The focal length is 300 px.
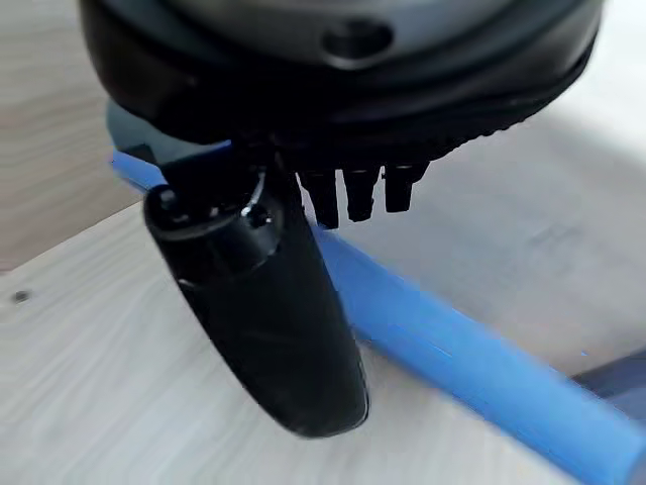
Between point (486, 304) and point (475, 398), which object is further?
point (486, 304)

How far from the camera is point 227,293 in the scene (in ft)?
0.199

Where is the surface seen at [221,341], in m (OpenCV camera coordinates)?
(-0.022, 0.019, 0.067)

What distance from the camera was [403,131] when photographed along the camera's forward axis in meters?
0.053

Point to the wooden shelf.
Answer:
(120, 385)

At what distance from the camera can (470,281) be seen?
284mm

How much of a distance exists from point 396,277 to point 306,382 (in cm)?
5.2

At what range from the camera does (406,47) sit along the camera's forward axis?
0.041 m

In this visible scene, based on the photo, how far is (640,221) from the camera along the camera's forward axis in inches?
8.31

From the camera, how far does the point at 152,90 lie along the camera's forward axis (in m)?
0.048

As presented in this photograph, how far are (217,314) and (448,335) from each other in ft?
0.261

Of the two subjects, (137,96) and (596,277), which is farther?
(596,277)

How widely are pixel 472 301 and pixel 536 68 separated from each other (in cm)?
29.1

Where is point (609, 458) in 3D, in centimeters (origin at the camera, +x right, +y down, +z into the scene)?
(9.3, 6.6, 9.6)

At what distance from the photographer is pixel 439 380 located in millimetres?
106

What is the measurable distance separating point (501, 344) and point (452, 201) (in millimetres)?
171

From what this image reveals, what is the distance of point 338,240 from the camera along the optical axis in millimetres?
116

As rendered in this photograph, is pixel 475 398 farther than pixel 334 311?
Yes
